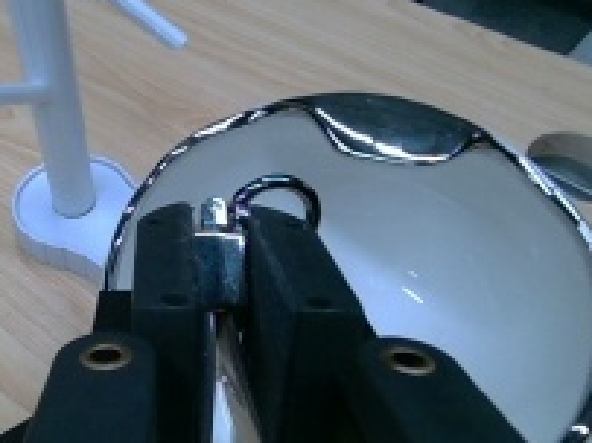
Give the pixel coordinates of the white peg stand. Answer 'unknown' if you can't see it. [36, 65]
What's the z-distance of the white bowl @ [488, 252] from the camera? No need to be exact. Say it as you would aloud. Answer 'unknown' if you can't see it. twenty-one centimetres
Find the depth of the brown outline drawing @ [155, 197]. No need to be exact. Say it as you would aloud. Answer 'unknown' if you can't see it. unknown
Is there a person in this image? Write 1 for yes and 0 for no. 0
